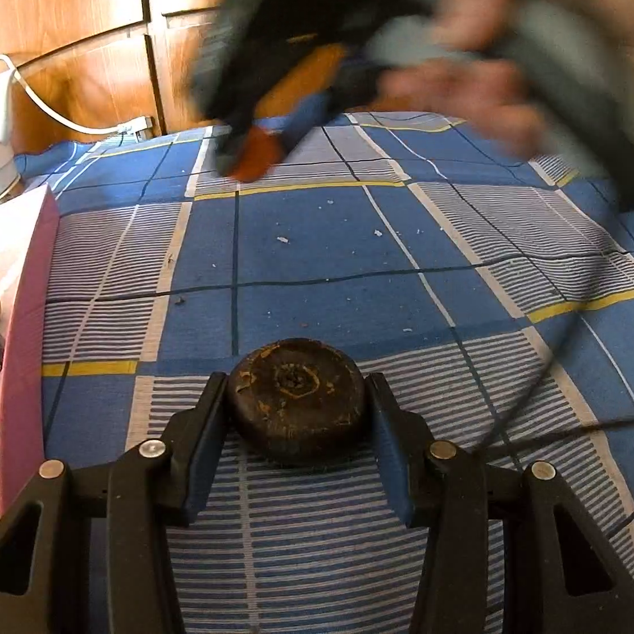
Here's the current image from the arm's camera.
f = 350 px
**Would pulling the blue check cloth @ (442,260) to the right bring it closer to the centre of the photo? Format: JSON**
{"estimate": "no"}

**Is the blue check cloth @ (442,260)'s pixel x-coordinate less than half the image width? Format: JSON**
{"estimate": "no"}

